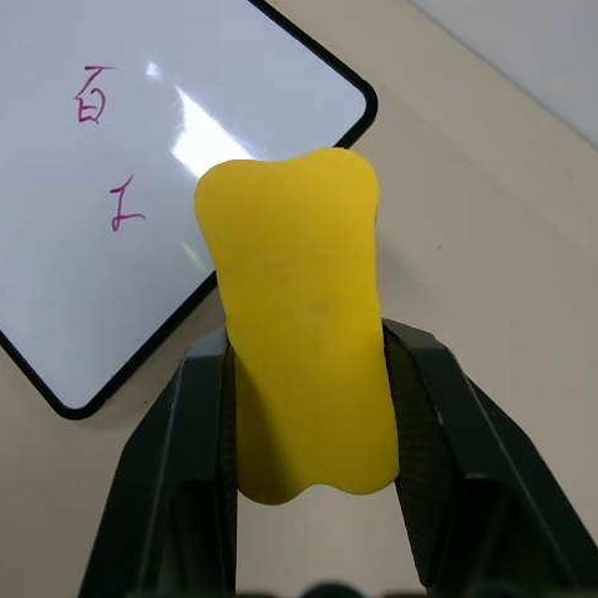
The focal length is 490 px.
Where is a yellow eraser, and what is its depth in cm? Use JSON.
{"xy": [302, 324], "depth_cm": 8.9}
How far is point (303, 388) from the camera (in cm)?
8.7
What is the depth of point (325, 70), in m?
0.215
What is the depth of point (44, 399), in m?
0.225
